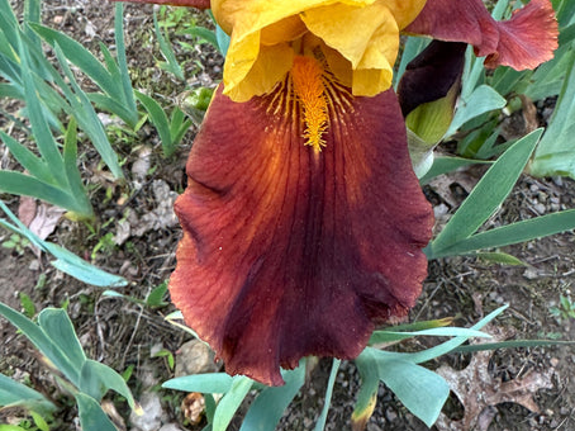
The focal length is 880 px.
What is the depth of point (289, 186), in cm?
21.2
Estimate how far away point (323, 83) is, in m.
0.224
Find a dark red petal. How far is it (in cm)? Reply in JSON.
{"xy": [299, 232], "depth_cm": 21.0}
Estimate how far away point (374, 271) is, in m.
0.212
